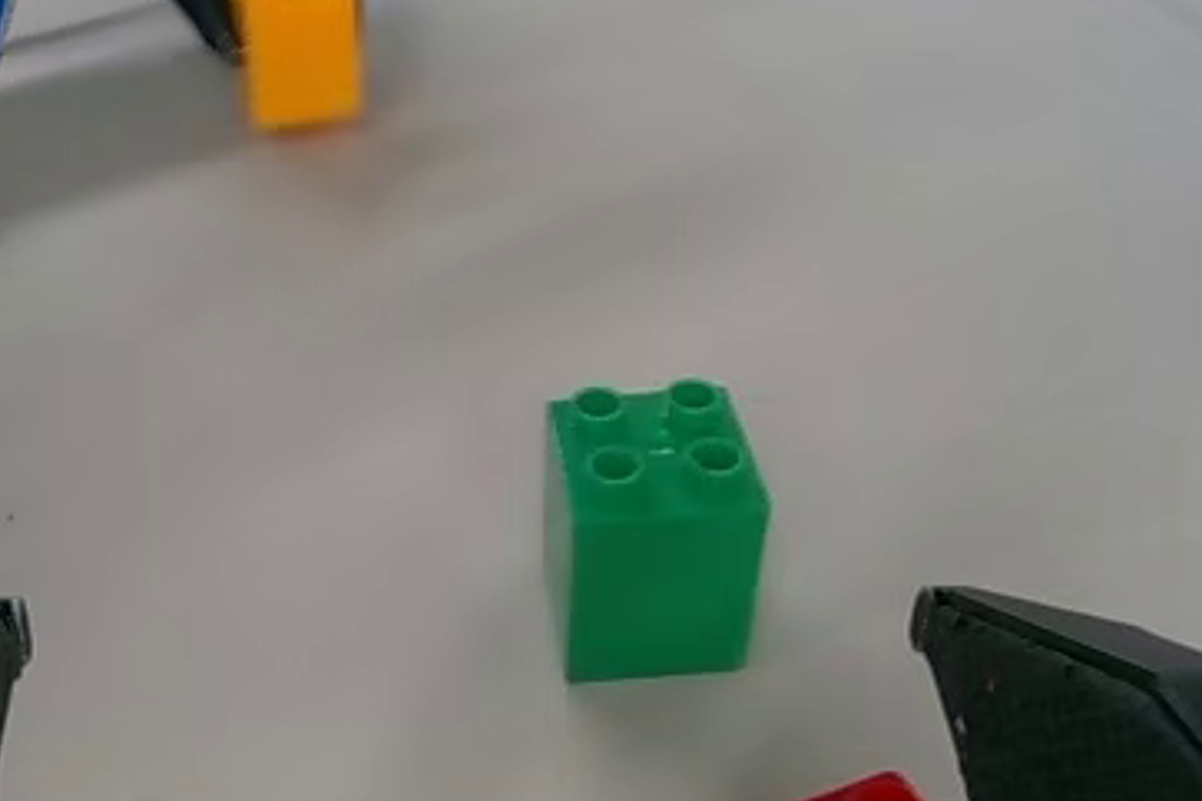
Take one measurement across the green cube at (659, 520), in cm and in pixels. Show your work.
Real size ≈ 4.7 cm
Opposite edges: (648, 391), (672, 672)
Apparent size = √((672 − 648)² + (672 − 391)²) = 282 px
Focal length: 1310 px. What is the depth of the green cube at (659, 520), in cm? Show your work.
Distance from the camera = focal length × real size ÷ apparent size = 1310 × 4.7 ÷ 282 = 21.8 cm
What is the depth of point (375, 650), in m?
0.231
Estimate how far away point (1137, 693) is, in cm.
7.5
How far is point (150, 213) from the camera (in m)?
0.362
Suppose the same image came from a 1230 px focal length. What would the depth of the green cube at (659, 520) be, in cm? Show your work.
Distance from the camera = focal length × real size ÷ apparent size = 1230 × 4.7 ÷ 282 = 20.5 cm
